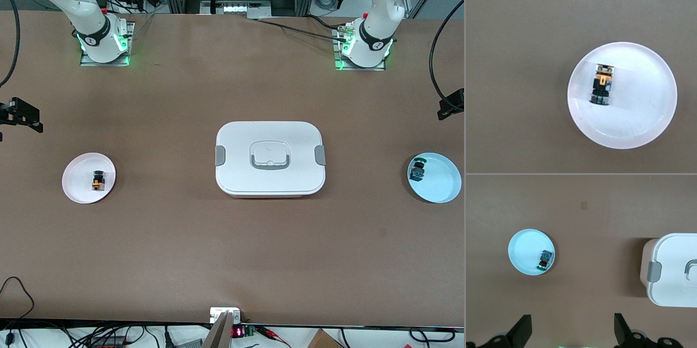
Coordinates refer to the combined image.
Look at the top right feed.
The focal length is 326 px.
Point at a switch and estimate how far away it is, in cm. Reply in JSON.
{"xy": [603, 84], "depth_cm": 54.0}
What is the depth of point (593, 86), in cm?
54.7
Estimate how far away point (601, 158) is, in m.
0.588
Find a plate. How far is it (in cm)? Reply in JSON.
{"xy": [641, 116], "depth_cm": 56.2}
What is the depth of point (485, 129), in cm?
60.0
